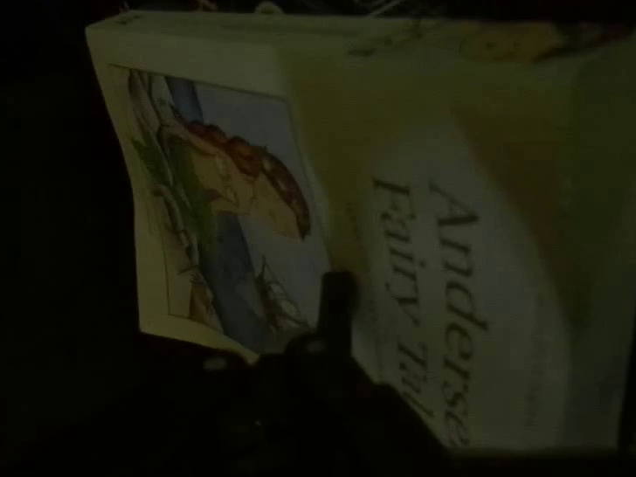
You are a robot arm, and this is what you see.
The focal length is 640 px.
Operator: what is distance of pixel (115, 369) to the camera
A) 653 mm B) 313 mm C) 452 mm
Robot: B
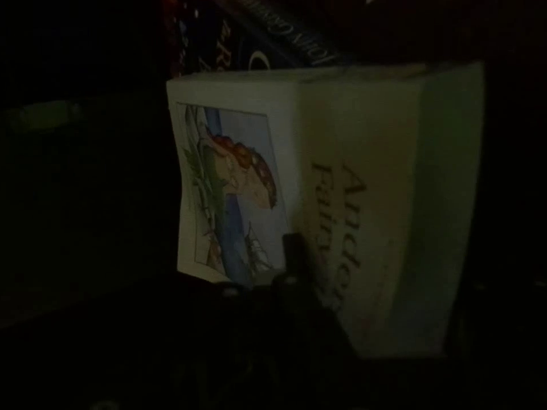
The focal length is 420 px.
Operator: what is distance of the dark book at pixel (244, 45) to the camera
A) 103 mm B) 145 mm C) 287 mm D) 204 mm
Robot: D
